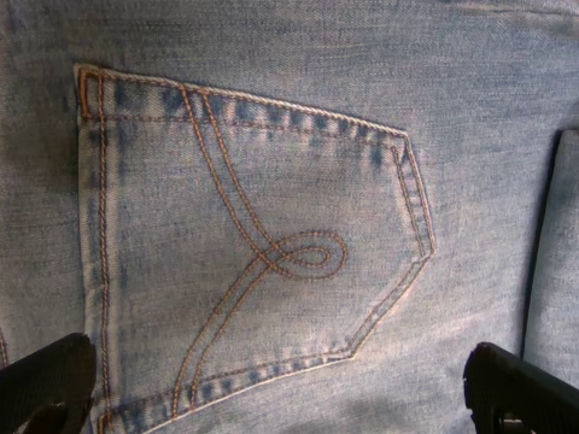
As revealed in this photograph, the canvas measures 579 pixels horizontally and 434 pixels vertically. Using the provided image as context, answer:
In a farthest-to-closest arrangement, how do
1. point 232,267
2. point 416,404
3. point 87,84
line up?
point 416,404 > point 232,267 > point 87,84

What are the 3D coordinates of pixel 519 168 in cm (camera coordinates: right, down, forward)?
(10.8, -2.3, 18.6)

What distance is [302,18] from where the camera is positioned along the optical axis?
0.130 meters

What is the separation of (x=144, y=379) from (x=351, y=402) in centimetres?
10.2

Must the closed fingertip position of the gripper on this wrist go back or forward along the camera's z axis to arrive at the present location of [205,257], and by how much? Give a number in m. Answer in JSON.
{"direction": "forward", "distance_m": 0.056}

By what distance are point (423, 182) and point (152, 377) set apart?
0.461 ft

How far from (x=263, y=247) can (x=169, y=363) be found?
63mm

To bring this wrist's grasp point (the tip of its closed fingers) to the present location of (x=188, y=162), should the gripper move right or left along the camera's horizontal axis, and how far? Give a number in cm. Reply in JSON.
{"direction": "left", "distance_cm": 3.3}

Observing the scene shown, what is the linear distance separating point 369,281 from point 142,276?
9.6cm

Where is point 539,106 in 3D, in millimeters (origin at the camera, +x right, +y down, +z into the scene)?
(111, -49, 174)

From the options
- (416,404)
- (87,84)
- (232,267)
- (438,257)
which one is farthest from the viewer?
(416,404)

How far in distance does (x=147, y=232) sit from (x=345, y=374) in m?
0.118

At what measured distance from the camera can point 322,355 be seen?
7.20 inches

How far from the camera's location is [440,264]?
7.50 inches

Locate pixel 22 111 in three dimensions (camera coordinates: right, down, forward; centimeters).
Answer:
(-7.9, -3.1, 11.3)

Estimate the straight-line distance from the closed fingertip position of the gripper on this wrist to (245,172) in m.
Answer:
0.071

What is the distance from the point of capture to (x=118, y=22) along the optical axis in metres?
0.113

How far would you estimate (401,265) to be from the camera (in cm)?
17.9

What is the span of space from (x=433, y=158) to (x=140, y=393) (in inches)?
6.16

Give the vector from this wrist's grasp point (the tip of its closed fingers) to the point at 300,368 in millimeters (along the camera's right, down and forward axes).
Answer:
(8, 36, 87)

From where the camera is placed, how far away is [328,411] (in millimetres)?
194

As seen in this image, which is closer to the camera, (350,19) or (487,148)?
(350,19)

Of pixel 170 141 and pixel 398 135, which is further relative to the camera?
pixel 398 135

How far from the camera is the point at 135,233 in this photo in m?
0.138

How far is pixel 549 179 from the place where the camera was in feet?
0.638

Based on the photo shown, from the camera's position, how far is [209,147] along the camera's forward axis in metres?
0.135
